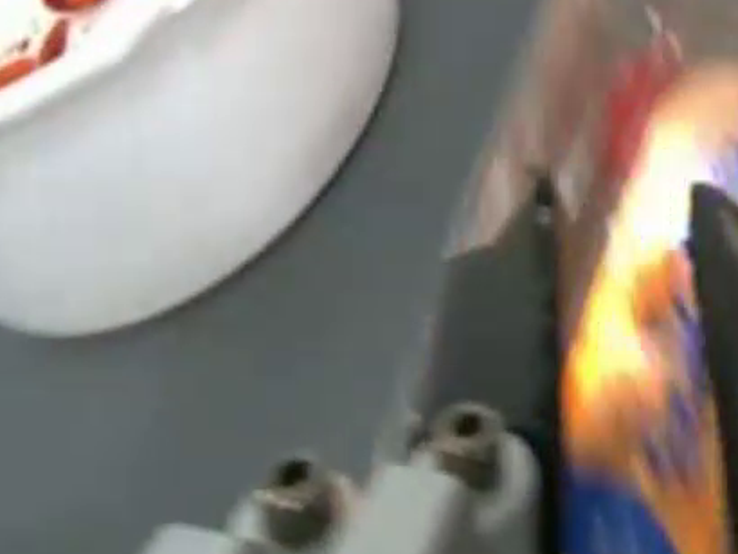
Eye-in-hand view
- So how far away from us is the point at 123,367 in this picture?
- about 0.318 meters
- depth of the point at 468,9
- about 0.351 meters
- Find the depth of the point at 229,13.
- about 0.253 meters
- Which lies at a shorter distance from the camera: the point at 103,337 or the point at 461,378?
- the point at 461,378
